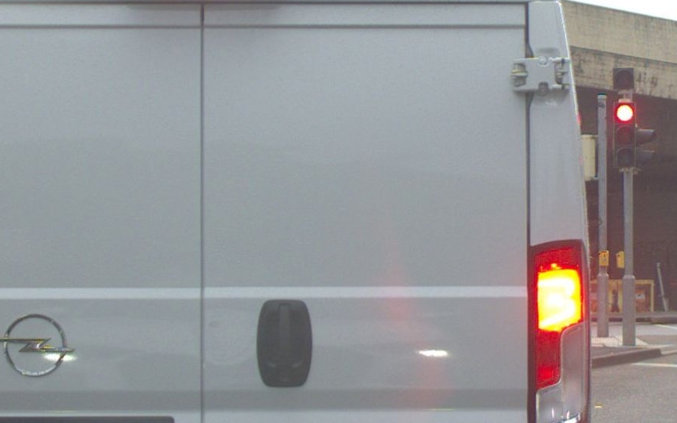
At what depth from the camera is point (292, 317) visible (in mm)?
6692

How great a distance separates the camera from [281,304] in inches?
263

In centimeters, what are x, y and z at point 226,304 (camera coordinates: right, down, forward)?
(-29, 23, 668)

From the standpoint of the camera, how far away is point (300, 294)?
6680 millimetres

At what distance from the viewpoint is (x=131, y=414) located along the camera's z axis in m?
6.66

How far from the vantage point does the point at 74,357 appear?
21.9 ft

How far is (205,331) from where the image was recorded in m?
6.66

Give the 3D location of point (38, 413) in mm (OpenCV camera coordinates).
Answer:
(-763, 511, 6669)

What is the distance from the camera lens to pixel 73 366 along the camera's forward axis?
261 inches

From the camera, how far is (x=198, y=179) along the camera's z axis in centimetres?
672

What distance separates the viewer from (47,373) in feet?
21.9
